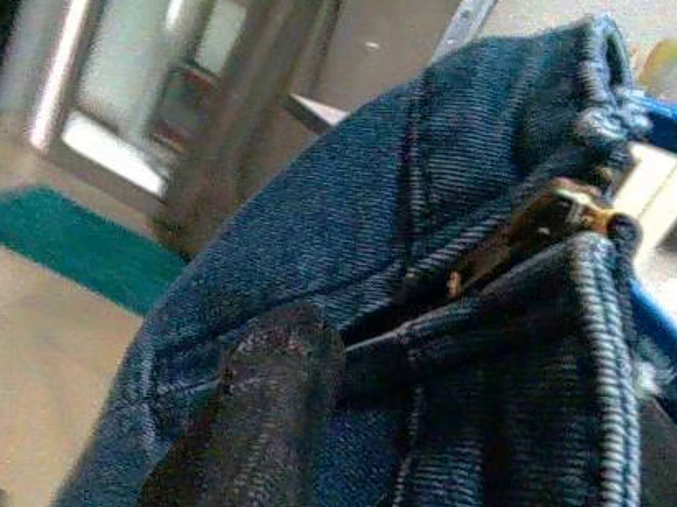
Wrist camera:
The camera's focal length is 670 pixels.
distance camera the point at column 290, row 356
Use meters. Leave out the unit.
0.084

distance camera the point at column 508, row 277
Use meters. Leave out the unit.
0.089

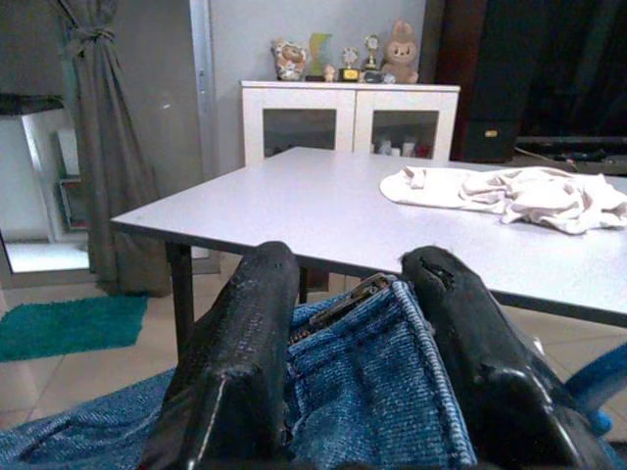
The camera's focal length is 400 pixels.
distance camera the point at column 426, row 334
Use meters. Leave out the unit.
0.071

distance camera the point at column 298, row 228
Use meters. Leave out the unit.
0.559

